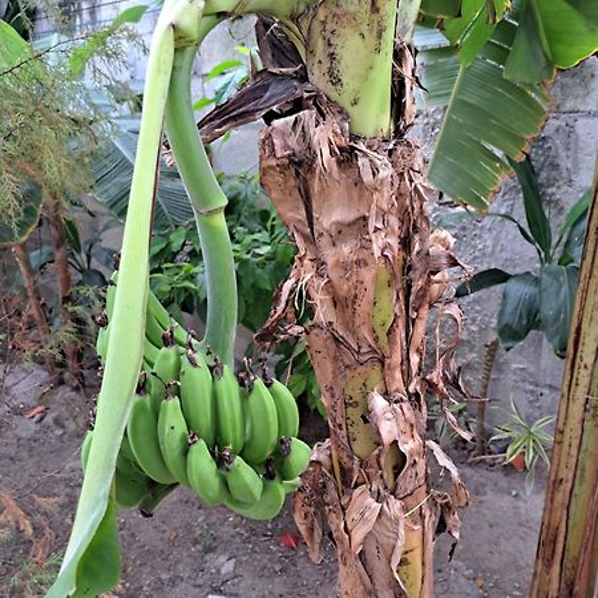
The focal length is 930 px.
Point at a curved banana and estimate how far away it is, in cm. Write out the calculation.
Location: (173, 437)
Opposite edges: (168, 386), (180, 483)
Span in the image = sqrt((180 - 168)^2 + (483 - 386)^2) = 98 px
Actual span ≈ 15.1 cm
Distance = focal length * actual span / span in the image = 930 * 15.1 / 98 = 143.3 cm
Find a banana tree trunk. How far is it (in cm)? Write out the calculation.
Location: (362, 303)
Opposite edges: (340, 0), (388, 596)
Span in the image = sqrt((388 - 340)^2 + (596 - 0)^2) = 598 px
Actual span ≈ 80.6 cm
Distance = focal length * actual span / span in the image = 930 * 80.6 / 598 = 125.3 cm
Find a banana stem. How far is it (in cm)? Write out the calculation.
Location: (203, 207)
Opposite edges: (177, 51), (230, 364)
Span in the image = sqrt((230 - 177)^2 + (364 - 51)^2) = 317 px
Actual span ≈ 39.5 cm
Distance = focal length * actual span / span in the image = 930 * 39.5 / 317 = 115.9 cm
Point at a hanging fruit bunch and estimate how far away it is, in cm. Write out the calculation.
Location: (201, 427)
Opposite edges: (100, 331), (283, 501)
Span in the image = sqrt((283 - 100)^2 + (501 - 331)^2) = 250 px
Actual span ≈ 40.7 cm
Distance = focal length * actual span / span in the image = 930 * 40.7 / 250 = 151.4 cm
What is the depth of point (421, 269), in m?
1.268
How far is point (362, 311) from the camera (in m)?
1.239
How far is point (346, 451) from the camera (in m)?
1.307
